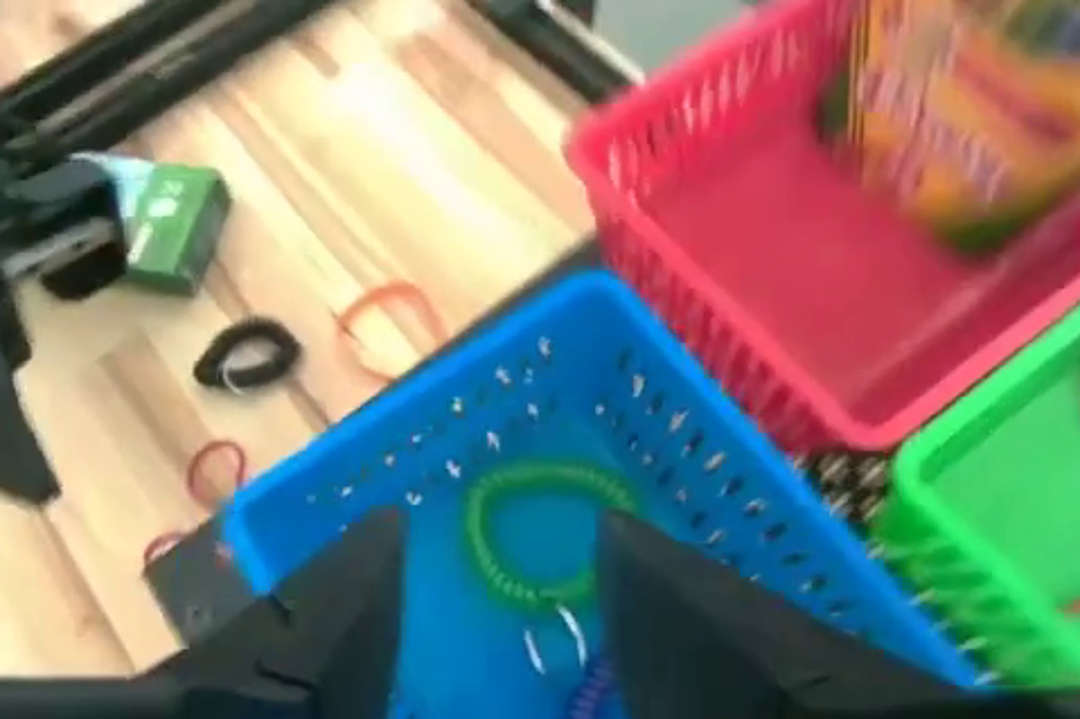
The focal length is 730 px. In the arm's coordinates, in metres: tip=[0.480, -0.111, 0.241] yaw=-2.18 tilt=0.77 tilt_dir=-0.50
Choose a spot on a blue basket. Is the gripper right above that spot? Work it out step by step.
Blue basket: at (573, 386)
Going straight down, the gripper lands at: (523, 621)
Error right in the picture ≈ 0.018 m
Error up in the picture ≈ 0.064 m
Picture right, in the arm's axes = (cos(yaw), sin(yaw)) = (cos(-2.18), sin(-2.18)) = (-0.572, -0.820)
Picture up, in the arm's axes = (-sin(yaw), cos(yaw)) = (0.820, -0.572)
Move = error right · picture right + error up · picture up = 0.018 · (-0.572, -0.820) + 0.064 · (0.820, -0.572) = (0.042, -0.051) m
Goal = tip + move = (0.480, -0.111) + (0.042, -0.051) = (0.522, -0.162) m
Length of the move = √(0.042² + (-0.051)²) = 0.066 m
Lined up (within 0.02 m)? 0.066 ≥ 0.02, so no
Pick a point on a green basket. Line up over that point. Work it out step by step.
Green basket: at (1008, 526)
Going straight down, the gripper lands at: (523, 621)
Error right in the picture ≈ 0.137 m
Error up in the picture ≈ 0.024 m
Picture right, in the arm's axes = (cos(yaw), sin(yaw)) = (cos(-2.18), sin(-2.18)) = (-0.572, -0.820)
Picture up, in the arm's axes = (-sin(yaw), cos(yaw)) = (0.820, -0.572)
Move = error right · picture right + error up · picture up = 0.137 · (-0.572, -0.820) + 0.024 · (0.820, -0.572) = (-0.059, -0.126) m
Goal = tip + move = (0.480, -0.111) + (-0.059, -0.126) = (0.421, -0.237) m
Length of the move = √((-0.059)² + (-0.126)²) = 0.139 m
Already lined up (within 0.02 m)? 0.139 ≥ 0.02, so no
